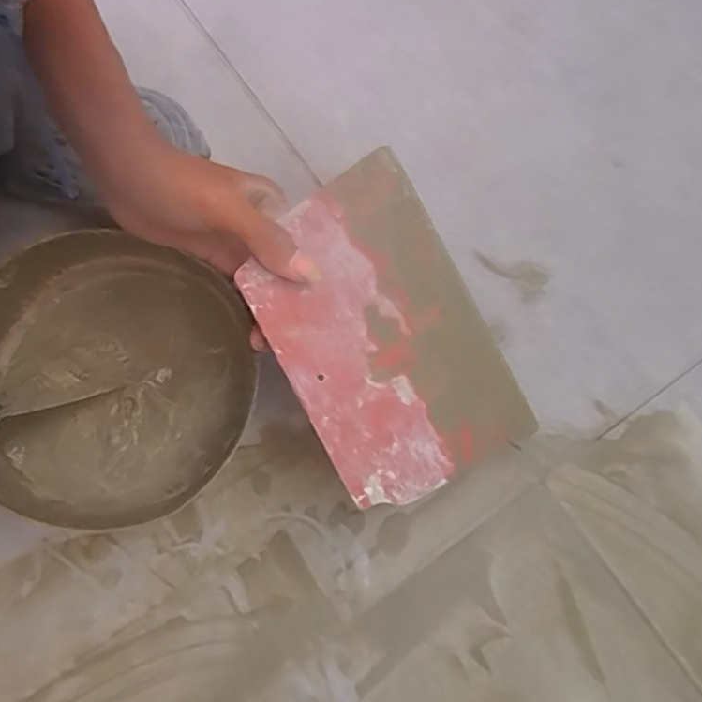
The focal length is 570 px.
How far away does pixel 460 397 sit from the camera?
37.0 centimetres

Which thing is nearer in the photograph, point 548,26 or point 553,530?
point 553,530

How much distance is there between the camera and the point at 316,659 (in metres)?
0.366

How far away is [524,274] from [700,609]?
10.08 inches

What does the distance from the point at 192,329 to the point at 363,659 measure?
9.59 inches

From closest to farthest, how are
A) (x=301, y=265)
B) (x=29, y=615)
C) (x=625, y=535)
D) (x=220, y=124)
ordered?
(x=301, y=265) < (x=29, y=615) < (x=625, y=535) < (x=220, y=124)

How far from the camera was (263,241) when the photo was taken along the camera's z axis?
0.303 meters

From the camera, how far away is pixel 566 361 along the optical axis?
43.7 cm

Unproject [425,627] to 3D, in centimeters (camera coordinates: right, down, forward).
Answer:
(4.7, 17.7, 37.6)

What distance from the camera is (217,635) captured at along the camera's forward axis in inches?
14.36

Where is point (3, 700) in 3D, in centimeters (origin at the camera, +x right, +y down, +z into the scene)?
(-20.9, 21.0, 34.5)

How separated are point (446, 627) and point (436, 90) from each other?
16.71 inches

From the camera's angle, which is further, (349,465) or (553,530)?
(553,530)

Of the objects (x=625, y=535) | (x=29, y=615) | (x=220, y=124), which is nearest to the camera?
(x=29, y=615)

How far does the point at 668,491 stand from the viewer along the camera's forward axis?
41.1cm

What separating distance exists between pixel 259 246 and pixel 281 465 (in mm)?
166

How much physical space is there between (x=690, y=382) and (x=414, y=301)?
0.749ft

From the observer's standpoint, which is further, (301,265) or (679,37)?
(679,37)

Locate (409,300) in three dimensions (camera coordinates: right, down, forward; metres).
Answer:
(0.037, -0.032, 0.362)

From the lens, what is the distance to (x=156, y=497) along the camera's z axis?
1.196ft

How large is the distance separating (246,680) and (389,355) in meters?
0.219

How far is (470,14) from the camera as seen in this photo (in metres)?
0.535

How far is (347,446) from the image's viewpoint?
1.065 feet
